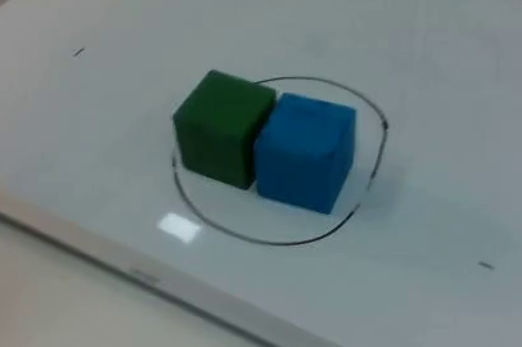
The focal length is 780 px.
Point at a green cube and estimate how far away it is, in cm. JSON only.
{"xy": [220, 120], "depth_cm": 48.7}
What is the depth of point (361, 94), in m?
0.567
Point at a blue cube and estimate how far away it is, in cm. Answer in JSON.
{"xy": [306, 143], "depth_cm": 46.5}
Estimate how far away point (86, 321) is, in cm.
46.1
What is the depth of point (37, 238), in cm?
50.7
